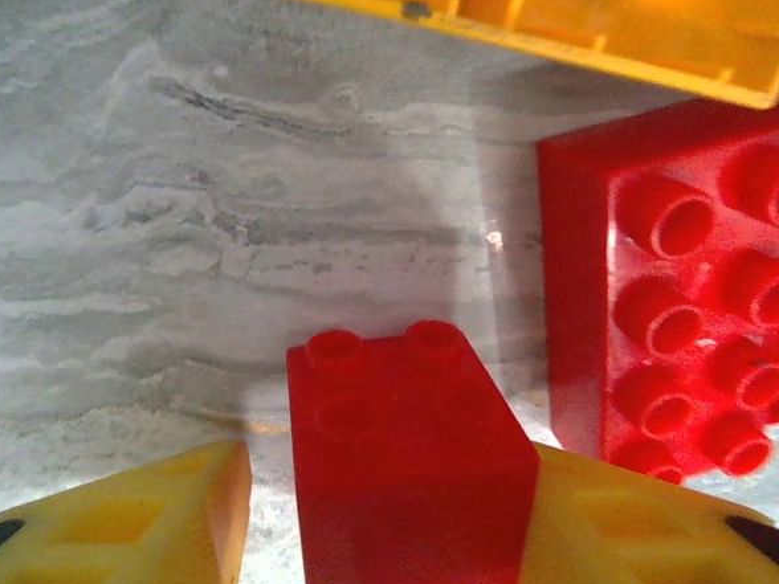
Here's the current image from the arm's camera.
A mislabeled point sits on the larger red brick at (673, 286) although it was supposed to mark the small red brick at (402, 472). Is the mistake an offset to the left or right?
Answer:
right
If I stand where the camera is, which way do I move my hand to go from the larger red brick at (673, 286) to the small red brick at (402, 472), right or left?
Answer:
left
With a gradient filter shading the lower part of the frame, which of the small red brick at (402, 472) or the larger red brick at (673, 286) receives heavier shading?
Answer:
the small red brick
